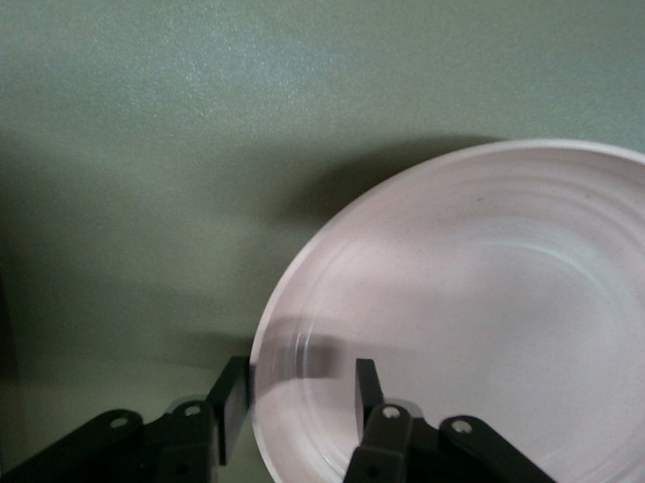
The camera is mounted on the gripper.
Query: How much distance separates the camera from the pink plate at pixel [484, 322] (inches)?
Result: 6.4
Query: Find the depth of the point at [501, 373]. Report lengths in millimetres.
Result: 169
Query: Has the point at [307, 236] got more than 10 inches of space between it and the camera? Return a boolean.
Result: False
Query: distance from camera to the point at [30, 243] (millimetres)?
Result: 163
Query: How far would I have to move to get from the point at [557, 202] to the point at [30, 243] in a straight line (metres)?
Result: 0.212
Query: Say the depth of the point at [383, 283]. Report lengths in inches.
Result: 6.1
